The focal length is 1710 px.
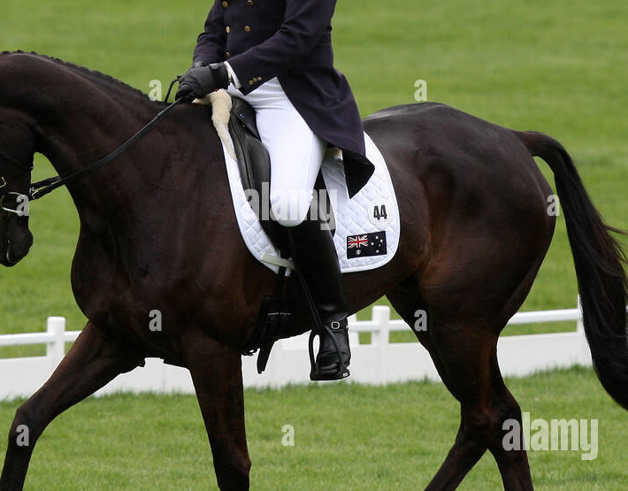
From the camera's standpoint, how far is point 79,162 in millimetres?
6601

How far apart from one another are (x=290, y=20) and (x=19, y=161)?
121 cm

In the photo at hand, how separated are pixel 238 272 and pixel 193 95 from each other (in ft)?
2.35

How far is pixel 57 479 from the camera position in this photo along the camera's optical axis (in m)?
8.85

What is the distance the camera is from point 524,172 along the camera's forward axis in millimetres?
7573

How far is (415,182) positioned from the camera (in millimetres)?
7304

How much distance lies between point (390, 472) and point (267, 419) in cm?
125

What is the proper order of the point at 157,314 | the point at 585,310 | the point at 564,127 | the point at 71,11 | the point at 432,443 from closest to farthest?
the point at 157,314
the point at 585,310
the point at 432,443
the point at 564,127
the point at 71,11

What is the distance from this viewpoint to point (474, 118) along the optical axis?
7719mm

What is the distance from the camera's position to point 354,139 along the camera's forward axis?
6972mm

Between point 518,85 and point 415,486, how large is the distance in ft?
36.9

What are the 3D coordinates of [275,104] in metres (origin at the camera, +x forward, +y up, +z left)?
(6.97, 0.57, 0.16)

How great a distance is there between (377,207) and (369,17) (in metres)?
15.4

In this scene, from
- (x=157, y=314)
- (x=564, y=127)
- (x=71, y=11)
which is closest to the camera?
(x=157, y=314)

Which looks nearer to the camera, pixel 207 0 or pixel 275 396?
pixel 275 396

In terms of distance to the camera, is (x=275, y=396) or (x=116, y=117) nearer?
(x=116, y=117)

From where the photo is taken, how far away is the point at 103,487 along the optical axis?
870 centimetres

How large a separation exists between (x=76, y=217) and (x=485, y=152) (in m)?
8.41

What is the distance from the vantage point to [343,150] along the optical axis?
699 cm

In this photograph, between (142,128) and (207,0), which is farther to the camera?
(207,0)

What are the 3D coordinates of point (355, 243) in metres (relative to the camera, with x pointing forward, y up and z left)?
(7.03, 0.01, -0.17)

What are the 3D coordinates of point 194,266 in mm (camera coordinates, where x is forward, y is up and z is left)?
(6611, -82, 465)

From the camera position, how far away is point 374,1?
22831 mm
